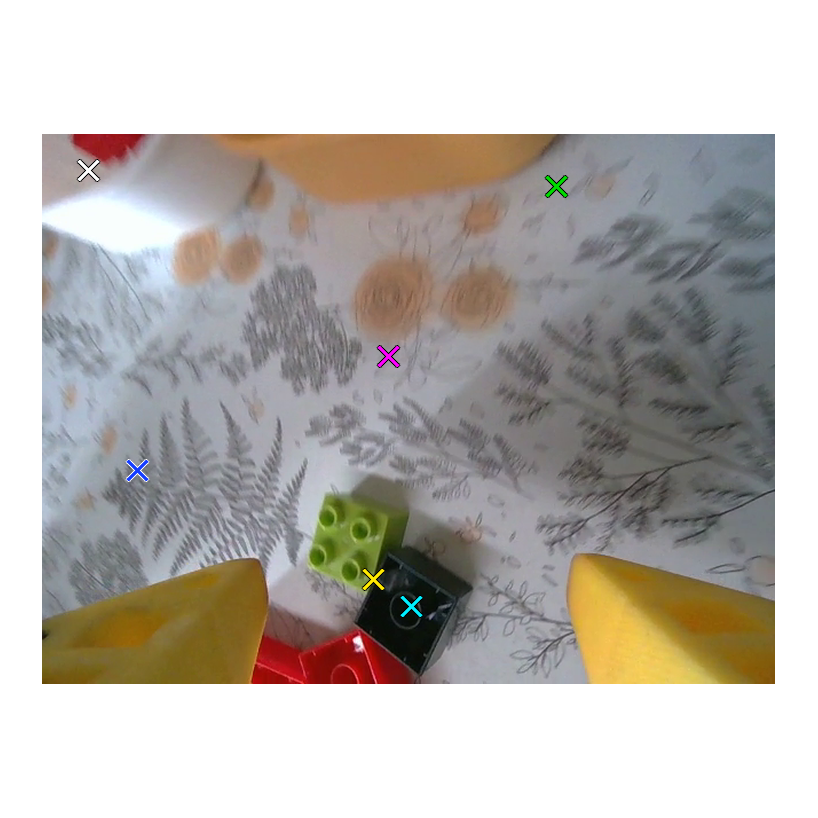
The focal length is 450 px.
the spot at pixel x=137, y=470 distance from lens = 26.9 centimetres
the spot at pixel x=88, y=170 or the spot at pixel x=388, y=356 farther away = the spot at pixel x=88, y=170
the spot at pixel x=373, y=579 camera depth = 17.1 centimetres
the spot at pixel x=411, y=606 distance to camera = 16.1 centimetres
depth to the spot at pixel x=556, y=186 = 18.4 centimetres
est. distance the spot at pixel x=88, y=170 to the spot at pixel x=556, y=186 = 31.4 centimetres
